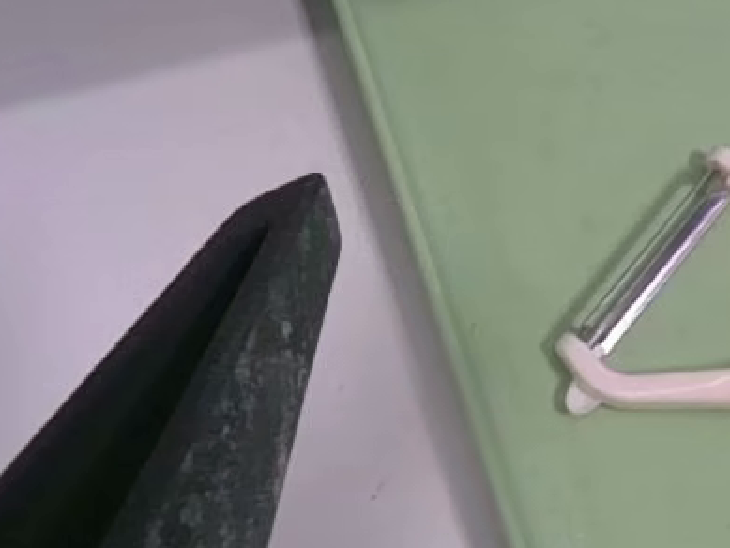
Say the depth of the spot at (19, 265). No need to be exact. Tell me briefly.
It's about 28 centimeters away.
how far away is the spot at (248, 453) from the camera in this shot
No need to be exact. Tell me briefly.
I'd estimate 10 centimeters.
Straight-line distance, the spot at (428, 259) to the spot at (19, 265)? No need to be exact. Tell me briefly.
About 9 centimeters, straight-line.
